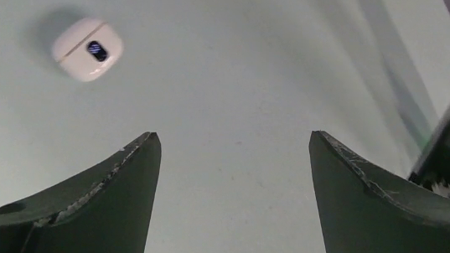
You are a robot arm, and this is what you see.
How far forward along the tool axis does the white charging case @ (88, 48) sit relative to the gripper's fingertips (cm)? Roughly is fine. Just the number. -> 14
distance left right from fingers to the white charging case @ (88, 48) (cm)? Roughly is fine. -> left by 12
